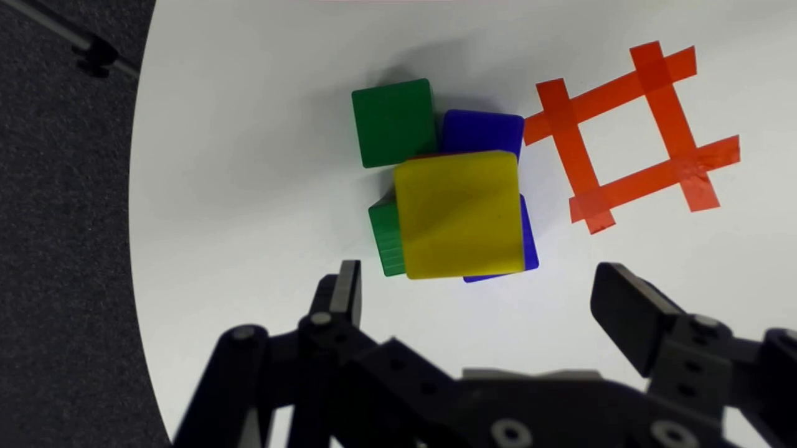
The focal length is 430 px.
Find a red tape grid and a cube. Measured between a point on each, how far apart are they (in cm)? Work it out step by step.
Red tape grid: pixel (662, 70), depth ≈ 28.7 cm
Cube: pixel (394, 112), depth ≈ 26.8 cm
Difference in the image plane ≈ 18.4 cm
Depth difference = 28.7 - 26.8 = 1.9 cm
Straight-line distance = √(difference in the image plane² + depth difference²) = √(18.4² + 1.9²) = 18.5 cm
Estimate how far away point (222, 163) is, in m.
0.345
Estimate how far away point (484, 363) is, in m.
0.346
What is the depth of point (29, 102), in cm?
116.4
